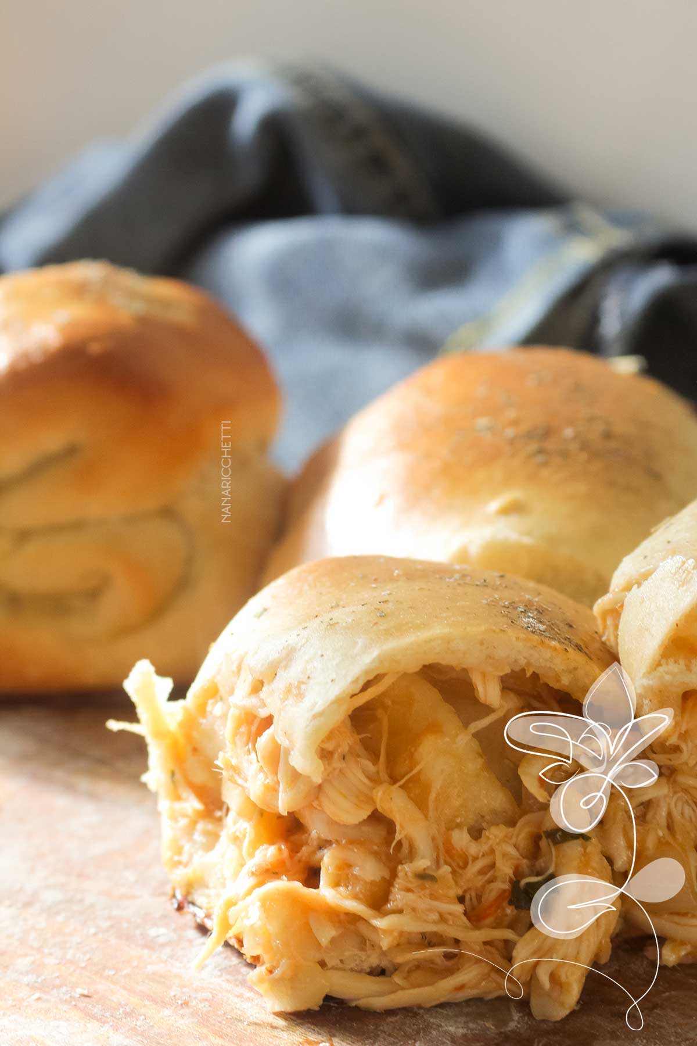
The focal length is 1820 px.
> Checking: how far is the stuffed bread roll seen at 376,783 from my camera right now? Tell me briefly.
The camera is separated from the stuffed bread roll seen at 376,783 by 275 mm.
> Confirm or deny: the stuffed bread roll seen at 376,783 is wider than 90 mm.
No.
